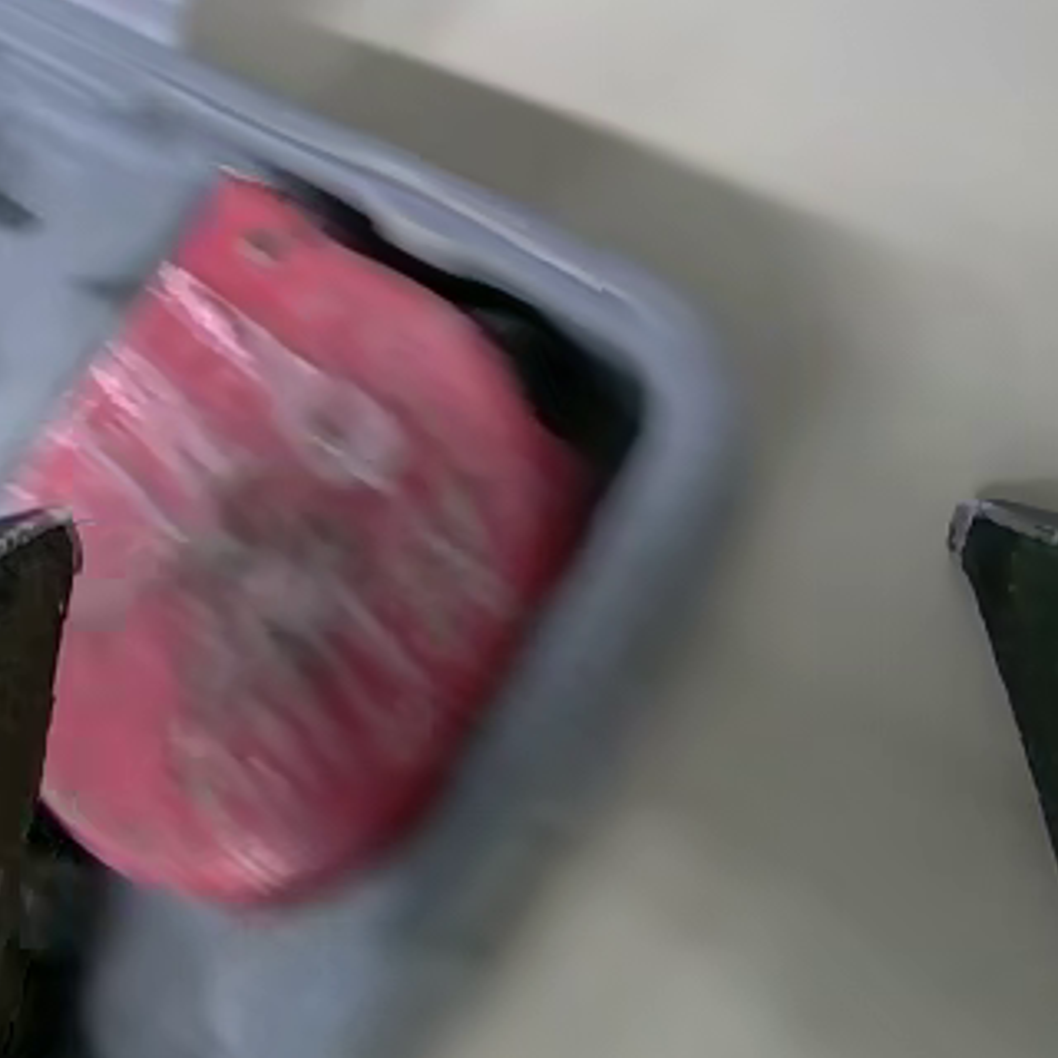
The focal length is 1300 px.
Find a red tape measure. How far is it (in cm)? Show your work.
Location: (295, 576)
Endpoints: (89, 844), (438, 302)
Size in pixels = sqrt((438 - 89)**2 + (844 - 302)**2) = 645 px
Actual size ~ 5.4 cm
Distance = focal length * actual size / size in pixels = 1300 * 5.4 / 645 = 10.9 cm
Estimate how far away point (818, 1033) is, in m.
0.089
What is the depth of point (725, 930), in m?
0.093
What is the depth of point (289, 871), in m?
0.099
